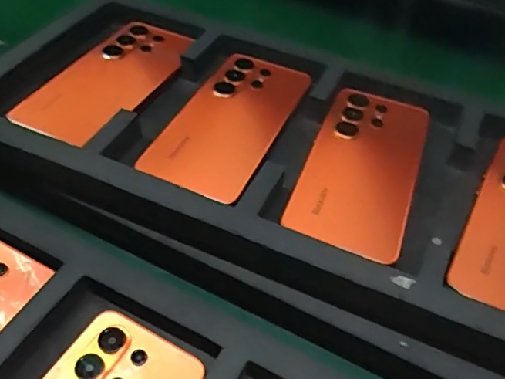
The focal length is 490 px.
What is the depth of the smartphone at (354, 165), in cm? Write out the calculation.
Opposite edges: (393, 100), (336, 247)
Real size parallel to the image plane ~ 11.5 cm
Size in the image = sqrt((393 - 336)**2 + (247 - 100)**2) = 158 px
Distance = focal length * real size / size in the image = 490 * 11.5 / 158 = 35.7 cm
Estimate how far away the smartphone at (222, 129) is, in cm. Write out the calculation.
Opposite edges: (263, 60), (182, 187)
Real size parallel to the image plane ~ 11.6 cm
Size in the image = sqrt((263 - 182)**2 + (187 - 60)**2) = 151 px
Distance = focal length * real size / size in the image = 490 * 11.6 / 151 = 37.6 cm
